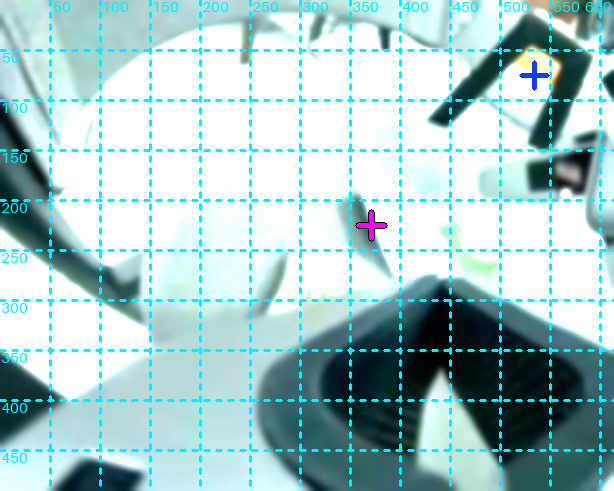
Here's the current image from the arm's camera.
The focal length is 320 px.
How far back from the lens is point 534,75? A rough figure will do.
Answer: 114 centimetres
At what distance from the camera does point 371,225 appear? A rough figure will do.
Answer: 29 centimetres
